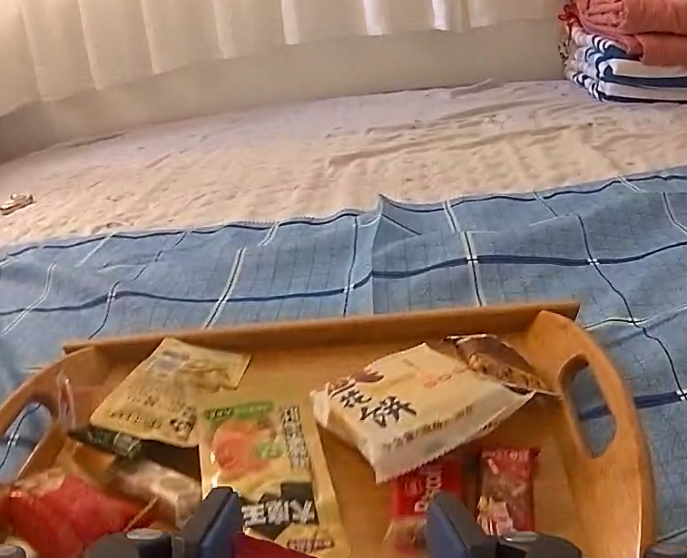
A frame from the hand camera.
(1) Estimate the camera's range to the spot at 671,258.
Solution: It's about 53.6 cm away.
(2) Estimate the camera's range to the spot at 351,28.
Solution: It's about 152.5 cm away.
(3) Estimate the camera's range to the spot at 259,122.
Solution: It's about 143.9 cm away.
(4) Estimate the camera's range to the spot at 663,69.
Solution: It's about 113.0 cm away.
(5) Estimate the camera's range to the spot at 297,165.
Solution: It's about 104.2 cm away.
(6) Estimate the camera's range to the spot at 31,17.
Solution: It's about 154.5 cm away.
